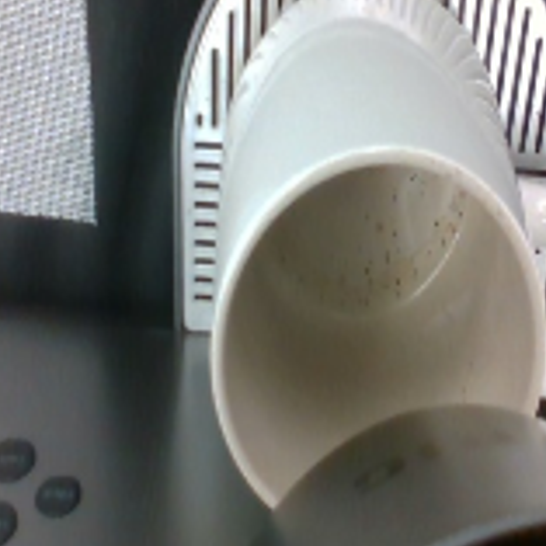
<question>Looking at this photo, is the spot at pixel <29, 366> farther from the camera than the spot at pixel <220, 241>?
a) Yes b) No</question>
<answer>a)</answer>
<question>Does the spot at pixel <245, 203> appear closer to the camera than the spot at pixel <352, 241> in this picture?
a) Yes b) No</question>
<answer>a)</answer>
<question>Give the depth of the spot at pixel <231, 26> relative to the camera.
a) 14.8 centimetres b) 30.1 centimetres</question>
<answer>b)</answer>
